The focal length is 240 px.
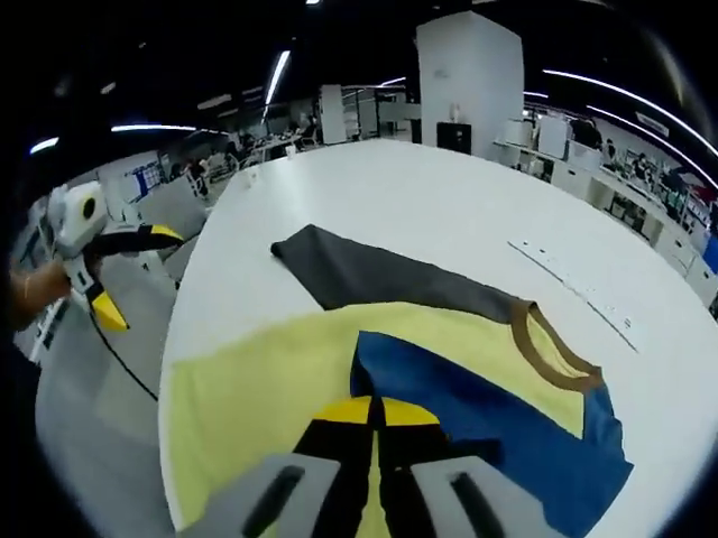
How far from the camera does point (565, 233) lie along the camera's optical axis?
376 millimetres

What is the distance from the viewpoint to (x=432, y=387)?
156 mm

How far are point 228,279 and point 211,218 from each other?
1.457 feet

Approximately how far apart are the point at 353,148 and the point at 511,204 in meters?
1.090

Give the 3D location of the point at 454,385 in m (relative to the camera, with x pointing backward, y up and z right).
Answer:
(-0.156, -0.072, 0.061)

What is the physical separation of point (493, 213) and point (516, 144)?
6.928 feet

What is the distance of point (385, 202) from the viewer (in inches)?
20.06

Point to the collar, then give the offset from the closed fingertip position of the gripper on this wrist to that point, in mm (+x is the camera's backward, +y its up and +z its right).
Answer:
[555,348], offset (-65, -10, 188)

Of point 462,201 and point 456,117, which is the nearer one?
point 462,201

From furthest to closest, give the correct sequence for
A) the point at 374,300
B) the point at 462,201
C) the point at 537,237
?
the point at 462,201, the point at 537,237, the point at 374,300

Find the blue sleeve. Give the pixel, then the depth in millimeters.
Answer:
(494,415), 152 millimeters

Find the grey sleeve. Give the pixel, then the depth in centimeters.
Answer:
(370, 275), 30.7 centimeters

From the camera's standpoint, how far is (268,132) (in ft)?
14.744

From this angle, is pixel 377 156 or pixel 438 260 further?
pixel 377 156

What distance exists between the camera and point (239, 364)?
21.8 cm

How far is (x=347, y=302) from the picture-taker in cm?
27.7

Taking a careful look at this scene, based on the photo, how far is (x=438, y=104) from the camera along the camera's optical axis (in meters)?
2.100

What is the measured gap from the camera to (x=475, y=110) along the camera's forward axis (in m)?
1.786

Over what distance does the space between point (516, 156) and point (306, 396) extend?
302.3 centimetres

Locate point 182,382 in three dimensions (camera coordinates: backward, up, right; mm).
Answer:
(-196, -112, -222)
